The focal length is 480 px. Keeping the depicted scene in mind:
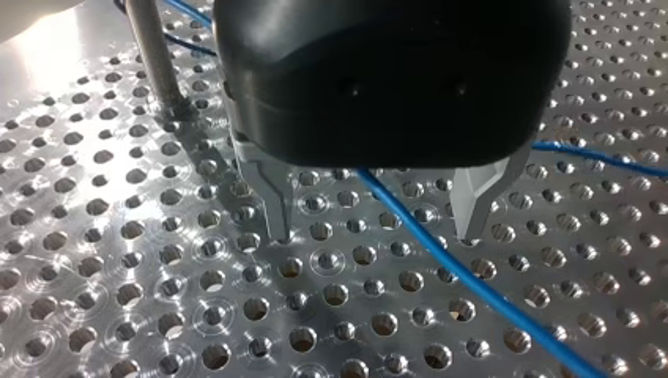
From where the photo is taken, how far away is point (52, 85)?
0.788 feet

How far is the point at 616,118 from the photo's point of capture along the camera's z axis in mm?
241

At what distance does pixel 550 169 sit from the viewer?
0.215 meters

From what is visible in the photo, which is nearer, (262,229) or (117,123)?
(262,229)

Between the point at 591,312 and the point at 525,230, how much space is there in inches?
1.51

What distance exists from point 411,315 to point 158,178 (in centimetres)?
12.0

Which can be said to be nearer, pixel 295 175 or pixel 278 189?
pixel 278 189

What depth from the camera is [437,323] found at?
0.167 metres

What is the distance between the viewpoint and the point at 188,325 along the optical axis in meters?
0.164

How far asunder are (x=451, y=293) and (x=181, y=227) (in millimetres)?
107

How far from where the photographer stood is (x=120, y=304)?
168mm

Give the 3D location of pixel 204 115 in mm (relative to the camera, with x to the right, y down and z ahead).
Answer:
(-65, -42, 230)

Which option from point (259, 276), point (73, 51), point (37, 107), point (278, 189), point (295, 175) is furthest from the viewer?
point (73, 51)

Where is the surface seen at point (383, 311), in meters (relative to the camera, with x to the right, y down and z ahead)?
(0.016, 0.038, 0.169)

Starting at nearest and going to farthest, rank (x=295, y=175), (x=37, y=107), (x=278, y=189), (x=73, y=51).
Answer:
(x=278, y=189) → (x=295, y=175) → (x=37, y=107) → (x=73, y=51)

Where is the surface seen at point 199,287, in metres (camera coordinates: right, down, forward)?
(-0.051, 0.030, 0.173)

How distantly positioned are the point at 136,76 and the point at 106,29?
5.0cm

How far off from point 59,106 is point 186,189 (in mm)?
87

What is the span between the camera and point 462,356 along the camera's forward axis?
16.0cm

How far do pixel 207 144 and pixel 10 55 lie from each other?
13.0 centimetres

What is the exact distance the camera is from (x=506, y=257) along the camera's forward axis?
0.606 ft

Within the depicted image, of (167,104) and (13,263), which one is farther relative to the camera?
(167,104)

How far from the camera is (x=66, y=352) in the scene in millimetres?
157
